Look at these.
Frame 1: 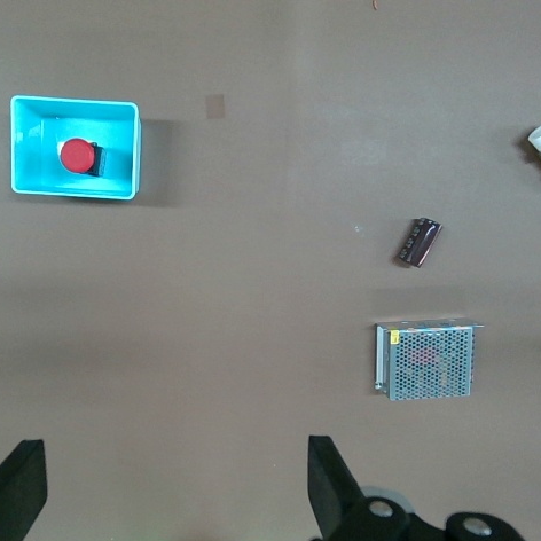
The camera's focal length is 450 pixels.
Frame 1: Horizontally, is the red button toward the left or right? left
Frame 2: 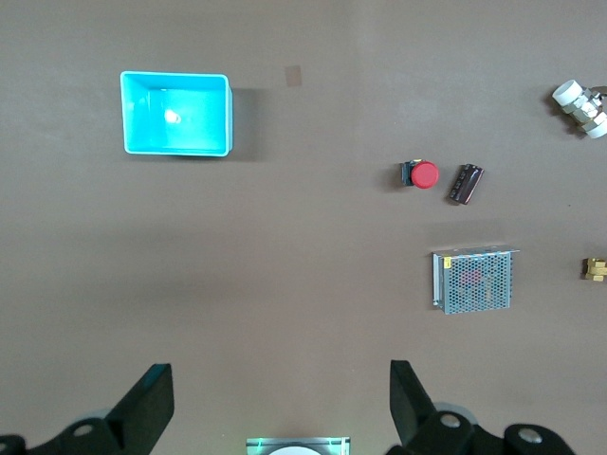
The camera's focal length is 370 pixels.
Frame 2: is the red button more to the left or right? right
